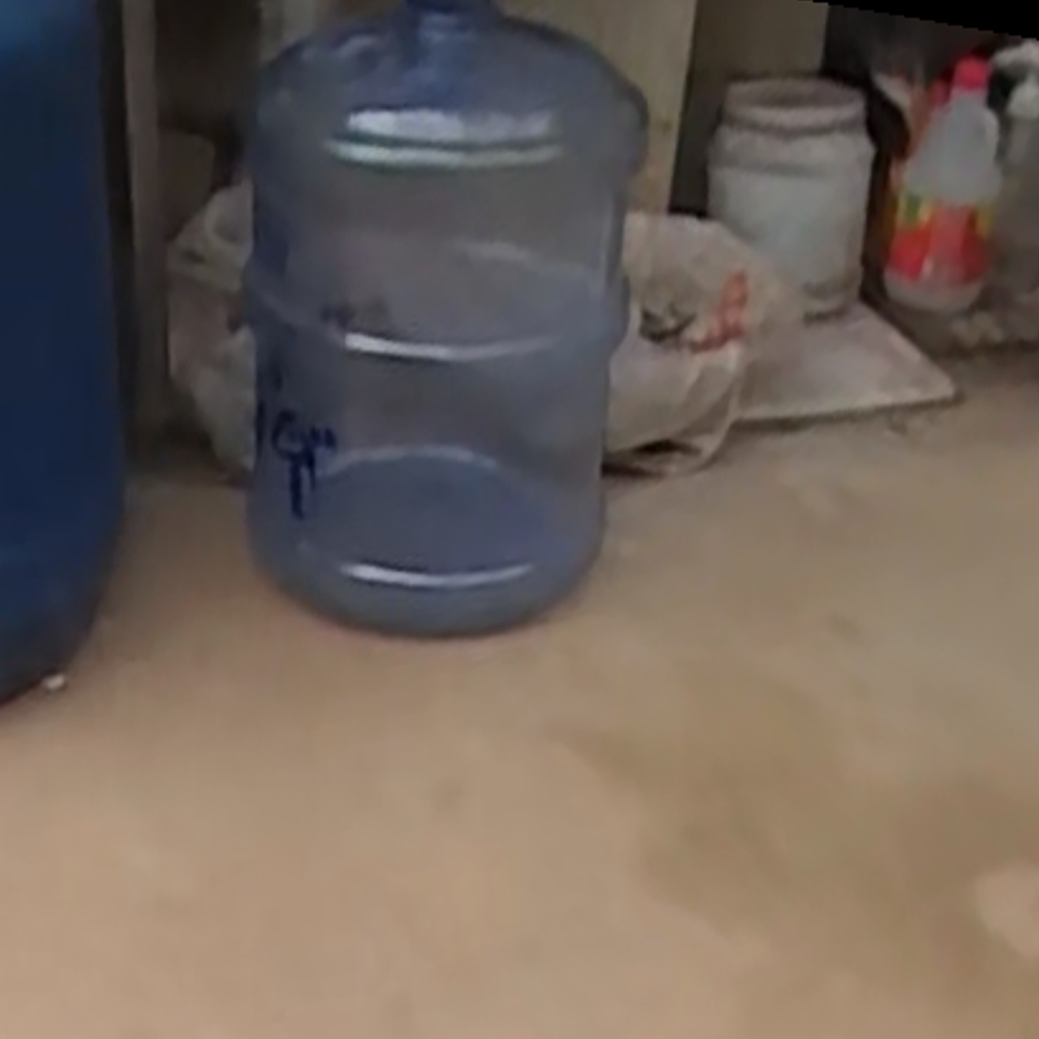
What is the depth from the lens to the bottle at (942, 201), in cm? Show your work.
Edges: (973, 56), (930, 313)
Physical size parallel to the image plane: about 22.0 cm
Size in the image = sqrt((973 - 930)^2 + (313 - 56)^2) = 261 px
Focal length: about 1780 px
Distance = focal length * physical size / size in the image = 1780 * 22.0 / 261 = 150.0 cm
